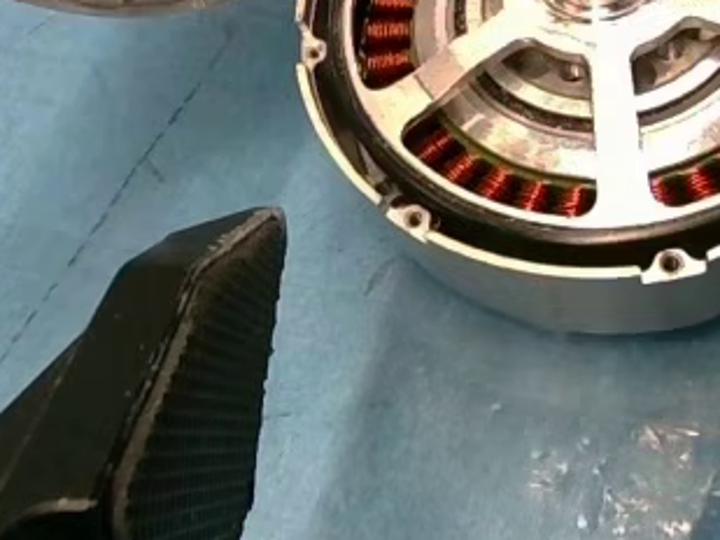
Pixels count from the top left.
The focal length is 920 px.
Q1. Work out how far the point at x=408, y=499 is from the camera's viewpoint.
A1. 144 mm.

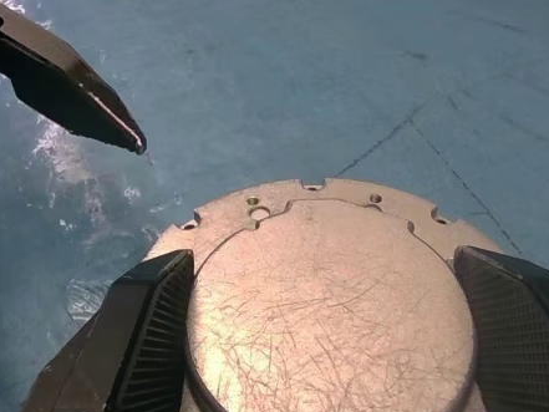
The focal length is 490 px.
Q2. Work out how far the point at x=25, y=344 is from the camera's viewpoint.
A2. 145 mm.

